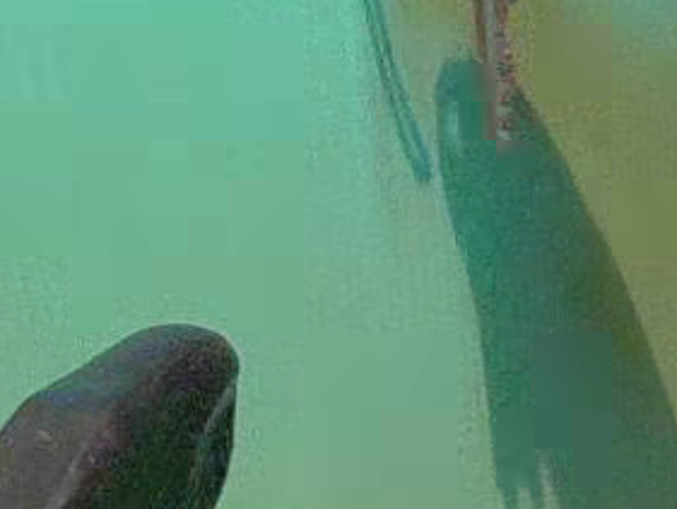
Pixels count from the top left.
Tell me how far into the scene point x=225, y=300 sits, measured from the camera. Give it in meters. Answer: 0.181 metres.
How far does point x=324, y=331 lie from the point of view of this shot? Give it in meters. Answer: 0.192 metres.
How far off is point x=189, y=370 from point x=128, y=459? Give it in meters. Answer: 0.017 metres.
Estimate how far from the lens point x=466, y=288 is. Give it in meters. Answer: 0.207 metres.
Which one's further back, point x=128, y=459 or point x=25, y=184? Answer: Point x=25, y=184.
